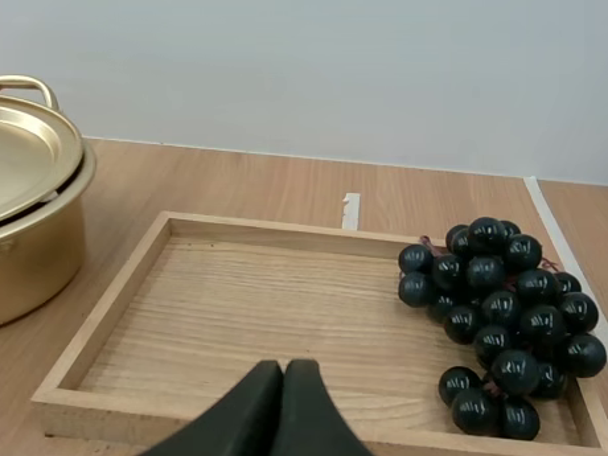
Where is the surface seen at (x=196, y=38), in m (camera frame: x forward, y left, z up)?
(0.446, 0.090, 0.160)

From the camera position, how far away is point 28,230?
0.886 feet

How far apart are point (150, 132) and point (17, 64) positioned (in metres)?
0.126

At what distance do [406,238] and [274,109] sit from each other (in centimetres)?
19.7

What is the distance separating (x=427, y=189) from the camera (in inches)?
17.67

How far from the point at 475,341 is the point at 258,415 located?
0.185 m

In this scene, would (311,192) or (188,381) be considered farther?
(311,192)

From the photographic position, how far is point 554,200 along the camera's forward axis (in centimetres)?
43.8

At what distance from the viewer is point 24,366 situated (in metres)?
0.279

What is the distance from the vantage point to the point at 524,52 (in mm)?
411

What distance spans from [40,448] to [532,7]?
0.435 m

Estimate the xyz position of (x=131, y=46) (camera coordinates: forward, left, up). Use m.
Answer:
(0.458, 0.148, 0.156)

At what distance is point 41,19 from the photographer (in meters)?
0.455

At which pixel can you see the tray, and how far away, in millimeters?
[374, 378], 264 millimeters

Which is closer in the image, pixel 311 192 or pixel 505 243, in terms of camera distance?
pixel 505 243

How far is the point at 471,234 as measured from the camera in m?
0.279

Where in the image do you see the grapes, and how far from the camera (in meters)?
(500,317), 0.246 meters

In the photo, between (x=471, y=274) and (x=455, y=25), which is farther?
(x=455, y=25)

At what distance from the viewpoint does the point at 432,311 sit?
0.953ft
